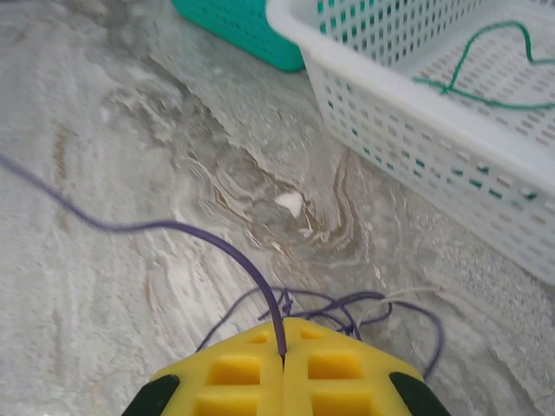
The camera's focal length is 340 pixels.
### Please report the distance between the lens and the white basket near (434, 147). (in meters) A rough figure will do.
approximately 0.17 m

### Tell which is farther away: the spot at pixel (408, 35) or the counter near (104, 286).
the spot at pixel (408, 35)

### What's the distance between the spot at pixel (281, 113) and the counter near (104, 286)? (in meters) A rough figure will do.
approximately 0.19 m

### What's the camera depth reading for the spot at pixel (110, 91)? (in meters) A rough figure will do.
approximately 0.33 m

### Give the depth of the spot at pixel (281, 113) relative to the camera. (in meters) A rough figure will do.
approximately 0.30 m

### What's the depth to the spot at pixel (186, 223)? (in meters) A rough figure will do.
approximately 0.24 m

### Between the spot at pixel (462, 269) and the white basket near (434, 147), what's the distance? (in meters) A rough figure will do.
approximately 0.09 m

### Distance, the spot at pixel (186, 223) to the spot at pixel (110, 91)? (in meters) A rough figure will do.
approximately 0.18 m

